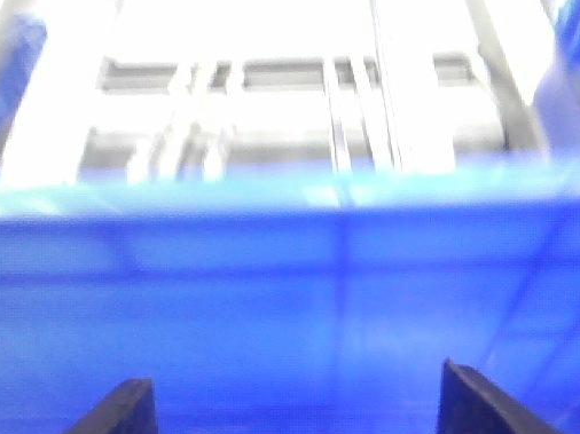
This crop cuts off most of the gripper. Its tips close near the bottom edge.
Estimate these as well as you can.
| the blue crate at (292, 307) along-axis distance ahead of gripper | 93 mm |
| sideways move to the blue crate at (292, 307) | Left 1 mm |
